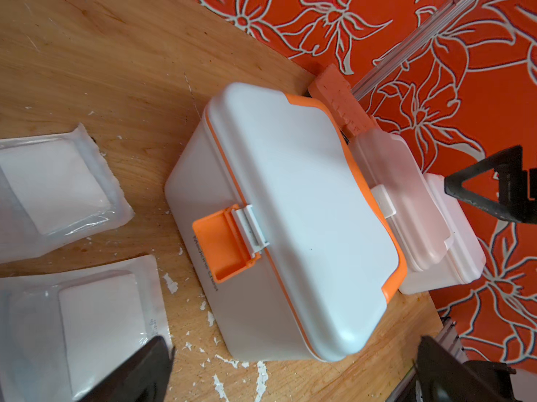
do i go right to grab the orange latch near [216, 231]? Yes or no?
No
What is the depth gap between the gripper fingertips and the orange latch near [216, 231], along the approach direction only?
0.09 m
